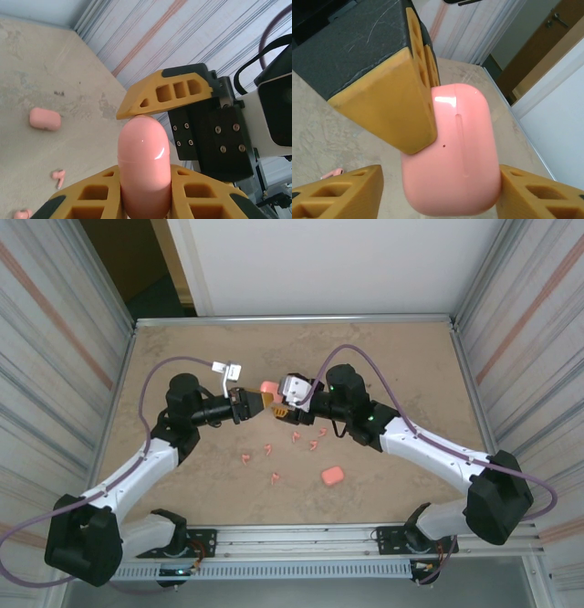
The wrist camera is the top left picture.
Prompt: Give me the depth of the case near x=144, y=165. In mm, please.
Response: 63 millimeters

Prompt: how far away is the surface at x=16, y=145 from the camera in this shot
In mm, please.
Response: 306 millimeters

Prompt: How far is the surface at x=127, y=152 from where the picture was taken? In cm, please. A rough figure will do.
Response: 7 centimeters

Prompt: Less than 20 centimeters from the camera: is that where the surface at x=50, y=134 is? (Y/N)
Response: N

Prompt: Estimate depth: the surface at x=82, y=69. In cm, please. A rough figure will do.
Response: 61 centimeters

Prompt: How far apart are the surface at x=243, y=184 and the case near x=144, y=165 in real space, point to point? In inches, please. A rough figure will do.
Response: 4 inches

